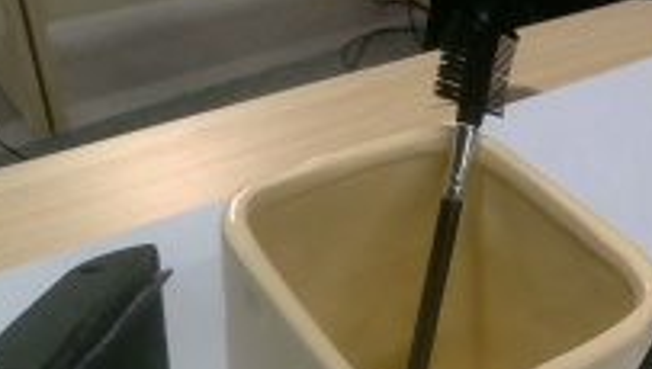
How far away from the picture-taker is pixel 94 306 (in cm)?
8.0

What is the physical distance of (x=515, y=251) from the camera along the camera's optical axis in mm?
187

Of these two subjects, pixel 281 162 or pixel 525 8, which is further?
pixel 525 8

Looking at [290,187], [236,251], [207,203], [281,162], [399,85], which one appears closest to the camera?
[236,251]

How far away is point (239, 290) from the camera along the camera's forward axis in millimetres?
152

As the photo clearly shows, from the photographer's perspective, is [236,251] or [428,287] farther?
[428,287]

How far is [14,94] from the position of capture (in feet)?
4.71

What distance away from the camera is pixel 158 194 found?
0.36m

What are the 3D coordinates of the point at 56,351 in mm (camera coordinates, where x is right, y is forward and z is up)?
(-27, 70, -17)

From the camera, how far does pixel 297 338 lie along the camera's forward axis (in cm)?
13.3

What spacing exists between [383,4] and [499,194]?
1851mm

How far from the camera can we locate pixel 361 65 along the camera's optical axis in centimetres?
187.5

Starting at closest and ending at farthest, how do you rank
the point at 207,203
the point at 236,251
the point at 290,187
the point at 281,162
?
the point at 236,251
the point at 290,187
the point at 207,203
the point at 281,162

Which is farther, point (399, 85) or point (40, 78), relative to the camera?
point (40, 78)

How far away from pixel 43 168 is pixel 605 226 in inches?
11.89

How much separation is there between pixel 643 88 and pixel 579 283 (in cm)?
32.3

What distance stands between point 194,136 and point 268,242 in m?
0.24

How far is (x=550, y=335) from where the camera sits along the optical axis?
18.4cm

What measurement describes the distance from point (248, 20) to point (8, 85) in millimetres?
585

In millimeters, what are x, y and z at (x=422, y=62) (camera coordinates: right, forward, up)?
(68, 496, 85)

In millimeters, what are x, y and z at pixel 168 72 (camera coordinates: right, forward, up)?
(-371, 1689, 263)

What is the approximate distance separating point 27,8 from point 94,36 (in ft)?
0.59

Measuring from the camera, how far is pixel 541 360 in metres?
0.19
